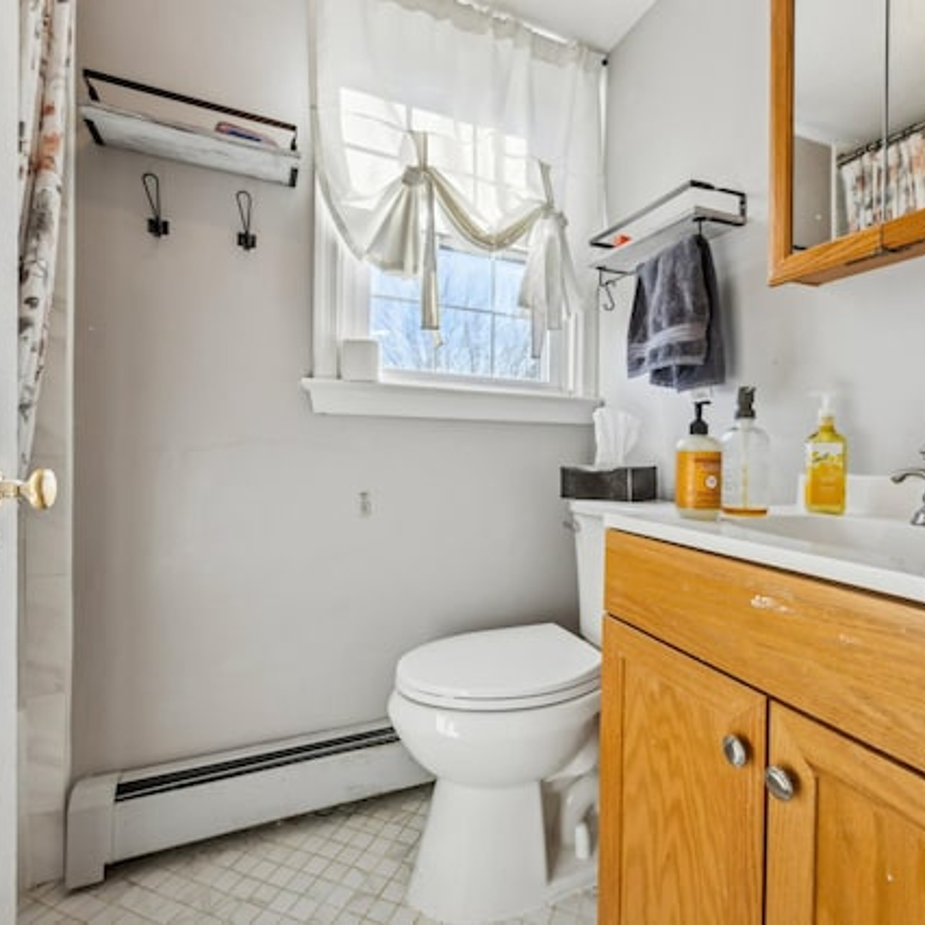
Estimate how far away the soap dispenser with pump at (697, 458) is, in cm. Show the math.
Opposite edges: (699, 398), (699, 517)
Actual span ≈ 19.0 cm
Apparent span = 517 − 398 = 119 px
Focal length ≈ 540 px
Distance = focal length × actual span ÷ apparent span = 540 × 19.0 ÷ 119 = 86.2 cm
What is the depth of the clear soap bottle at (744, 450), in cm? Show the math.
Opposite edges: (745, 385), (744, 515)
Actual span ≈ 23.5 cm
Apparent span = √((745 − 744)² + (515 − 385)²) = 130 px
Distance = focal length × actual span ÷ apparent span = 540 × 23.5 ÷ 130 = 97.6 cm
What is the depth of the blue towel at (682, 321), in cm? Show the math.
Opposite edges: (683, 239), (697, 389)
Actual span ≈ 35.9 cm
Apparent span = √((697 − 683)² + (389 − 239)²) = 151 px
Distance = focal length × actual span ÷ apparent span = 540 × 35.9 ÷ 151 = 128.4 cm
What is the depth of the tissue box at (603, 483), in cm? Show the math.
Opposite edges: (560, 483), (658, 483)
Actual span ≈ 26.3 cm
Apparent span = 658 − 560 = 98 px
Distance = focal length × actual span ÷ apparent span = 540 × 26.3 ÷ 98 = 144.9 cm
